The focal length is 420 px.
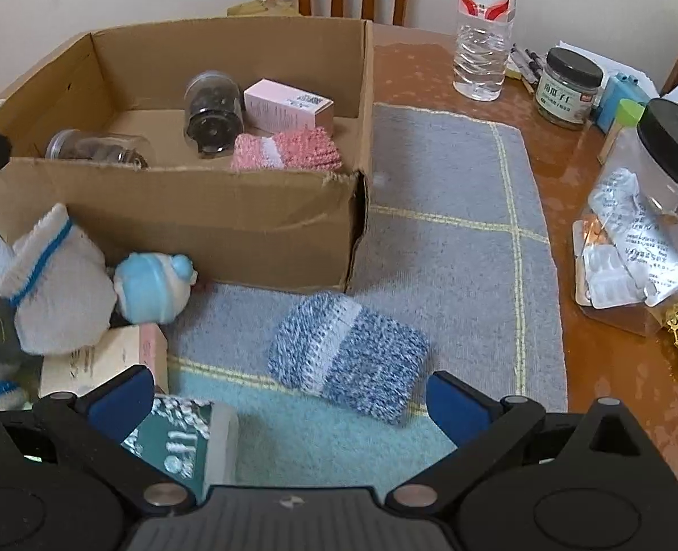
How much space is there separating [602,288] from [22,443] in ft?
1.05

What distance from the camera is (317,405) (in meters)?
0.22

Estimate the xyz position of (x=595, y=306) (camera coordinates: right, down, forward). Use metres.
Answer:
(0.181, 0.022, 0.257)

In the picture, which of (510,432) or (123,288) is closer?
(510,432)

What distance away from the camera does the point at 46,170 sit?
0.19 metres

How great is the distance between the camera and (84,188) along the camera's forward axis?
19.7 centimetres

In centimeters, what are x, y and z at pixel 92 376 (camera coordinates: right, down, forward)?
(-13.4, 5.6, 19.9)

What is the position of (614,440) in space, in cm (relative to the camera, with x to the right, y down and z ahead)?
(6.2, 3.6, 7.4)

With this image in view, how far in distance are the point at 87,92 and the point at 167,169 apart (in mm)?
263

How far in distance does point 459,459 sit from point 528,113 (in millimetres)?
469

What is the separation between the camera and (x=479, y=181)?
0.34 meters

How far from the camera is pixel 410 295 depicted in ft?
0.88

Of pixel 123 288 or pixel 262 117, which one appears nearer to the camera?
pixel 123 288

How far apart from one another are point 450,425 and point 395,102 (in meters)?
0.38

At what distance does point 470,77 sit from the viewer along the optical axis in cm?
41.8

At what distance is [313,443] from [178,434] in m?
0.07

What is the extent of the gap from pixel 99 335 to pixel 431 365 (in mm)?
190

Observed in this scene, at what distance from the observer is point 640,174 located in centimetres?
22.1

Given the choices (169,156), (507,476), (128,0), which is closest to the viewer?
(507,476)

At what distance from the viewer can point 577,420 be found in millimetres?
82

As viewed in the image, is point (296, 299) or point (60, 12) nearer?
point (296, 299)

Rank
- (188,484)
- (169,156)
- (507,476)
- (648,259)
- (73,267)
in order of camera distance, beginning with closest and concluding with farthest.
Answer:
(507,476) < (188,484) < (73,267) < (648,259) < (169,156)

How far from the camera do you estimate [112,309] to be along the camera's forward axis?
21.1cm
